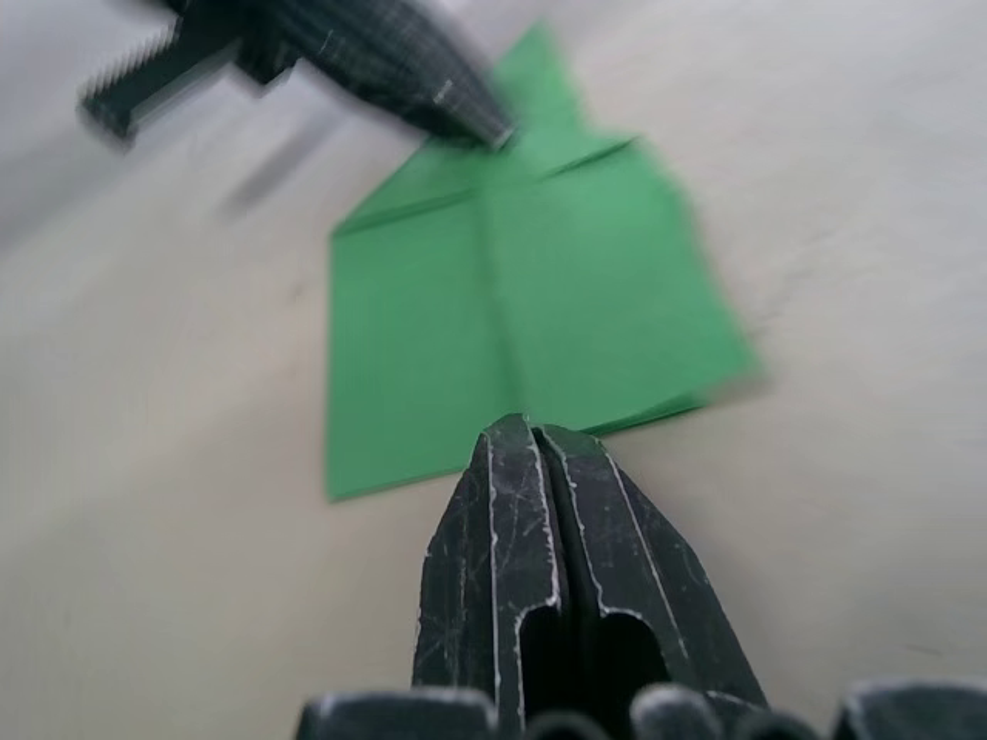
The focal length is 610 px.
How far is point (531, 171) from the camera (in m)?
0.15
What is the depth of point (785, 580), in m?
0.09
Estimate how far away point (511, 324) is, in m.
0.13
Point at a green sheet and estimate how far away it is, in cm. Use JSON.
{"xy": [529, 278], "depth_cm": 13.6}
